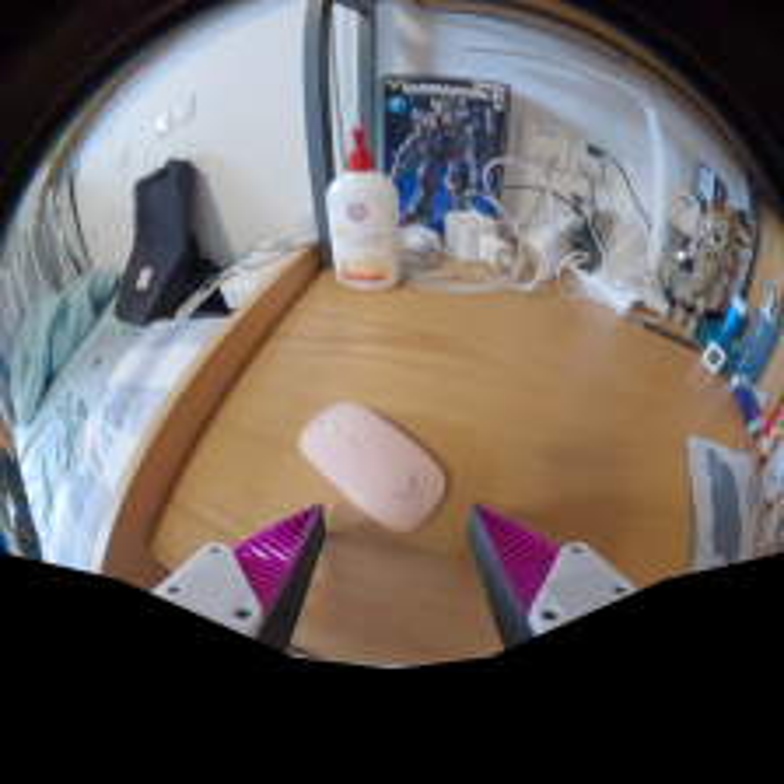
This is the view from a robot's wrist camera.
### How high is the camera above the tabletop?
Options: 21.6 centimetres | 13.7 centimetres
21.6 centimetres

